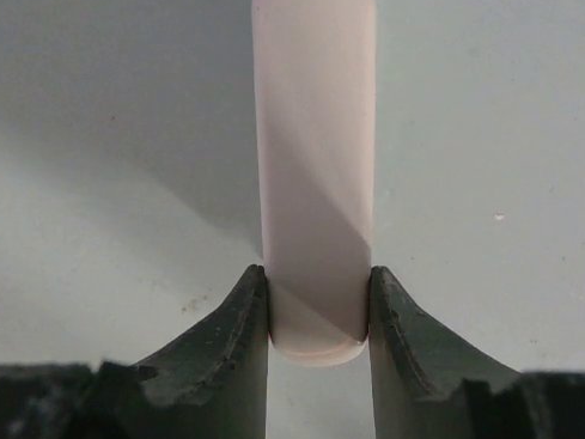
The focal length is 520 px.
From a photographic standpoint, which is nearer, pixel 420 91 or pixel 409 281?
pixel 420 91

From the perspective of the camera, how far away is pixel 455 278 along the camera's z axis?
179 mm

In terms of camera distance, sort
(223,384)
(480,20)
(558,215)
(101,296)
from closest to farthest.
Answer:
(223,384) < (480,20) < (558,215) < (101,296)

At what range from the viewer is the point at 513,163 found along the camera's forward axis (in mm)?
159

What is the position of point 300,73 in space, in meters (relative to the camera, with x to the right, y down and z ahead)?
(0.002, -0.032, 0.115)

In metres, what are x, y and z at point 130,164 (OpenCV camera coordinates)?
(-0.054, -0.018, 0.176)

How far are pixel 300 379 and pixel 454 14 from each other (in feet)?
0.475

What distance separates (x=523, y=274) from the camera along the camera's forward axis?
0.175 metres

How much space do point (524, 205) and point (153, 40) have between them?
0.419 feet

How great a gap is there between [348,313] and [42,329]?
0.141m

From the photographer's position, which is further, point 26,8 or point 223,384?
point 26,8

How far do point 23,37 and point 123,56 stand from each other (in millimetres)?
32

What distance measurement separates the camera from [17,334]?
21.5 cm

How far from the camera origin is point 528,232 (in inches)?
6.61

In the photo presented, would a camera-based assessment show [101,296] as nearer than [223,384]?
No

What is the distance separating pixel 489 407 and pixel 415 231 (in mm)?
135

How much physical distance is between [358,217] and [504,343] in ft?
0.335

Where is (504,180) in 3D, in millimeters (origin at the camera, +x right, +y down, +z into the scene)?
(68, -13, 161)

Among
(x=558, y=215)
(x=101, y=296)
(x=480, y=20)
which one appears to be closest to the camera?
(x=480, y=20)

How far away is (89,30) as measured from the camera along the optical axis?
0.519 feet

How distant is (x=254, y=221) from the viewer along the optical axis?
0.588ft

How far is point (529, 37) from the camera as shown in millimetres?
143

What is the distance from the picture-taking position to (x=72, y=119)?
17.1cm
